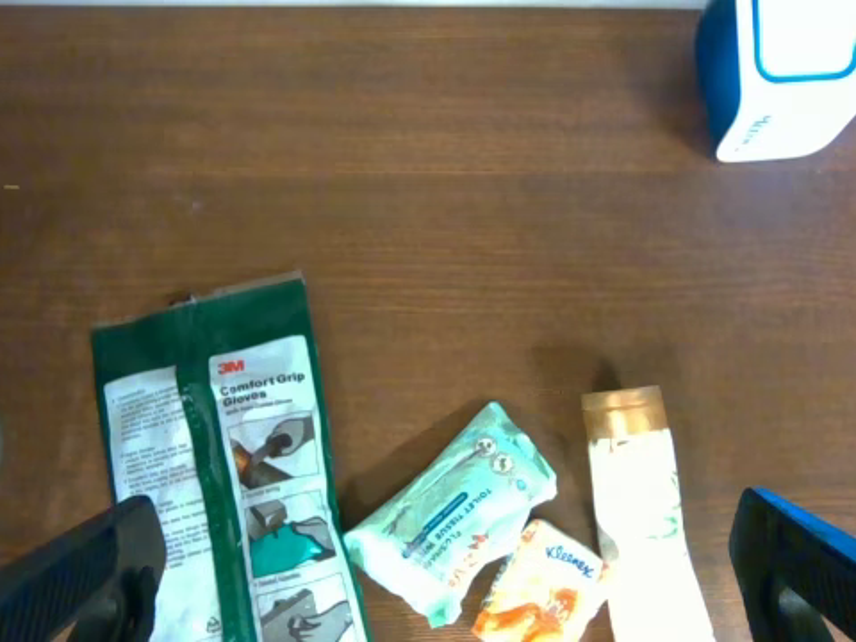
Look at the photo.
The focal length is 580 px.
to get to the orange packet at (x=550, y=587), which way does the gripper go and how far on each axis
Report lengths in centimetres. A rough figure will do.
Answer: The move is 6 cm to the right, 20 cm down and 16 cm forward.
